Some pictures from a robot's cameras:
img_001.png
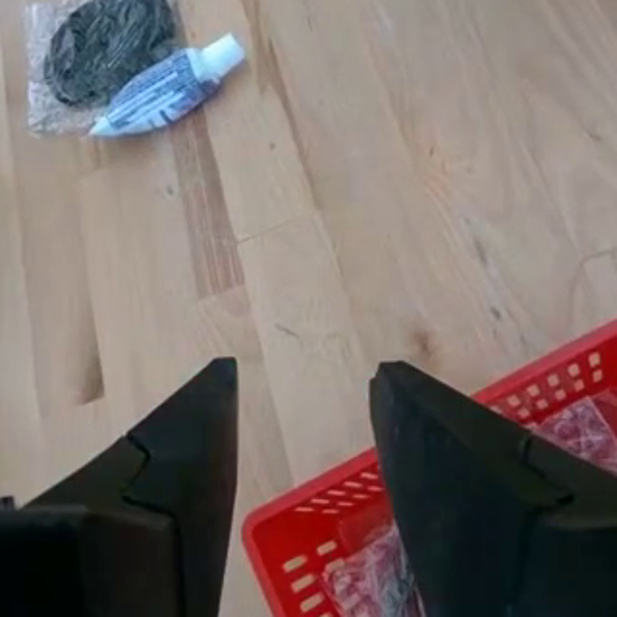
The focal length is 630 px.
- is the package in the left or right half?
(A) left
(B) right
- A
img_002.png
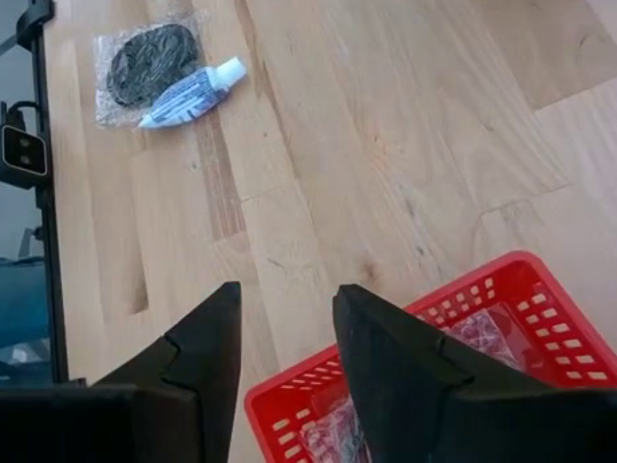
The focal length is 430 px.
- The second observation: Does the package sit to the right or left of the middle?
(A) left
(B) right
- A
